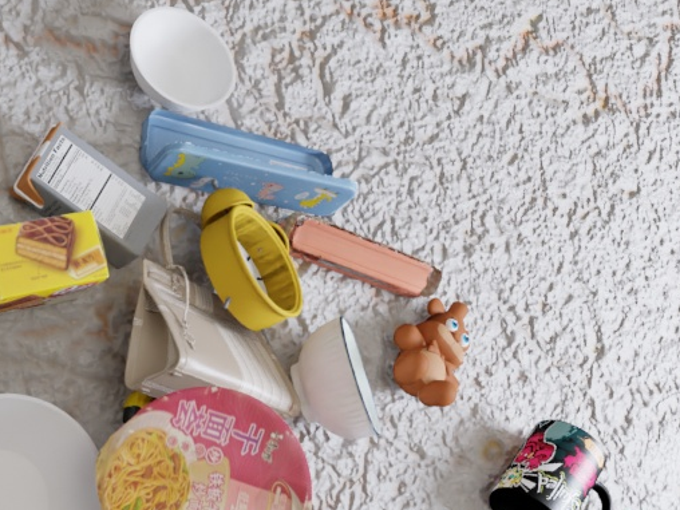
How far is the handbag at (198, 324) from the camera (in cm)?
112.0
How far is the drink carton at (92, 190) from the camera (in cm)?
110.2
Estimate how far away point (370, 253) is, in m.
1.21
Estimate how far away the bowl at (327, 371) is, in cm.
116.4
